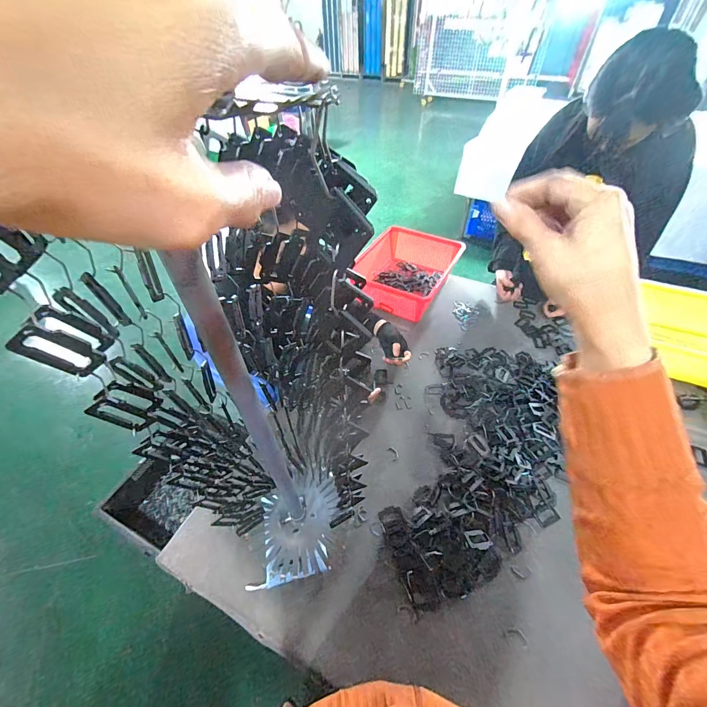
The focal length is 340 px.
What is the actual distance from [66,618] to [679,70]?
87.16 inches

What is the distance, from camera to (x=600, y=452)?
0.770 feet

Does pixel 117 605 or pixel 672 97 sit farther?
pixel 117 605

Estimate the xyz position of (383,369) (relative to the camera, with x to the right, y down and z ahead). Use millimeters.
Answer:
(90, 48, 1020)

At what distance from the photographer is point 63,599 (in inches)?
46.54

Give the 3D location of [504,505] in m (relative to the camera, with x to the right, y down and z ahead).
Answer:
(0.325, 0.326, 0.721)

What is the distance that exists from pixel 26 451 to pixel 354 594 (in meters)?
1.71

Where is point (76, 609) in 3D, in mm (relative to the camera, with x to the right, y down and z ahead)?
(-965, 891, 1170)

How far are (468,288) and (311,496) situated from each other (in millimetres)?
944

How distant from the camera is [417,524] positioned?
2.303 feet

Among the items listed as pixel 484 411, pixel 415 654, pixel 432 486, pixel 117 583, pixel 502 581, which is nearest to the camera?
pixel 415 654

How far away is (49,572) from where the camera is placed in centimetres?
120.7

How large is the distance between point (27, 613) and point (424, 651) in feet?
4.60

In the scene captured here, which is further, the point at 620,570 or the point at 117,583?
the point at 117,583

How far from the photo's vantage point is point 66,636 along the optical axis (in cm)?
112.0

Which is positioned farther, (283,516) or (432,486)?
(432,486)

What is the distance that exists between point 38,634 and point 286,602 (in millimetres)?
1152

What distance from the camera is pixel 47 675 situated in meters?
1.05

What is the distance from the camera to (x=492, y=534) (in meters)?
0.68

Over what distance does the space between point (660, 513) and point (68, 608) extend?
1714 millimetres

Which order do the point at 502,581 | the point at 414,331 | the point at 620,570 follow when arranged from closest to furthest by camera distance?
1. the point at 620,570
2. the point at 502,581
3. the point at 414,331

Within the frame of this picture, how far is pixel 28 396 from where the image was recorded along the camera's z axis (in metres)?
1.54

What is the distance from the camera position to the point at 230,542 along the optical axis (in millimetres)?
686
